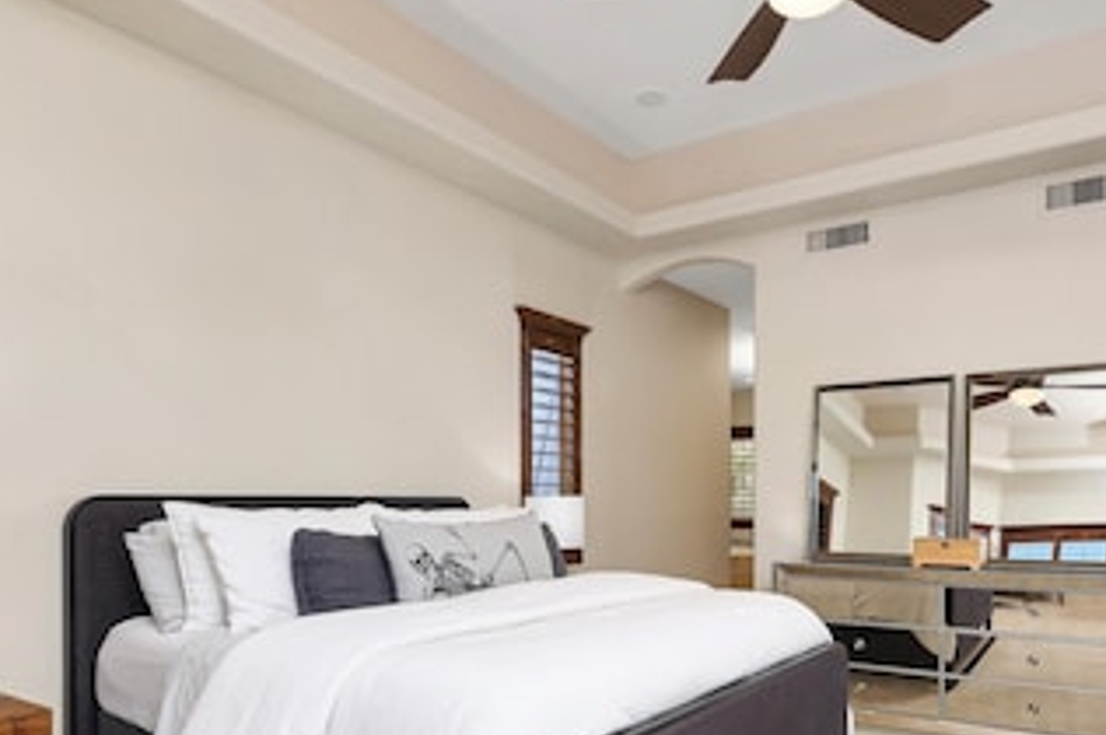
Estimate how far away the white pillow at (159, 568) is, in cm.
288.3
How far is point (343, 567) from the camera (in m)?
2.873
